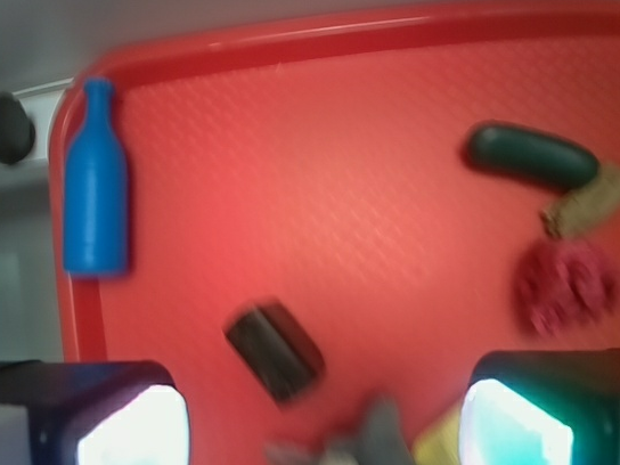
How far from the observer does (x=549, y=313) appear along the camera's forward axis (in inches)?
7.48

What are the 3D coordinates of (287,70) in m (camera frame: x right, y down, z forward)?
(-0.014, -0.103, 0.241)

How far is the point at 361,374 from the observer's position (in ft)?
0.712

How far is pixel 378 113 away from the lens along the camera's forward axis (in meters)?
0.236

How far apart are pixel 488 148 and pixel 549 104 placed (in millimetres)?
65

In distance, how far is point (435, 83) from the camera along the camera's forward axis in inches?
9.31

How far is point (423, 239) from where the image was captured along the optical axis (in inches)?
8.87

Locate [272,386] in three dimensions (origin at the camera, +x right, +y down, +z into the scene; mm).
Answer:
(-18, 74, 175)

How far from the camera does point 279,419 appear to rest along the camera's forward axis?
0.215 metres

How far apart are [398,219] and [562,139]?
10.4cm

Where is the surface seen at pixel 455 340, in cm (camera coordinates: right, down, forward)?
(8.6, 6.4, 21.7)

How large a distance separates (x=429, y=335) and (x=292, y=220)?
0.350 feet

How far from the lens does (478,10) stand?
0.754ft

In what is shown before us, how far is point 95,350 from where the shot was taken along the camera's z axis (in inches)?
8.60

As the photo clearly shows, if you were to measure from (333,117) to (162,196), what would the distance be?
4.61 inches

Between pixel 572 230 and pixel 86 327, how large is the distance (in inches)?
11.49

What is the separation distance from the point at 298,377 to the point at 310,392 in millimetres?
49

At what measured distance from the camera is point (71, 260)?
209mm
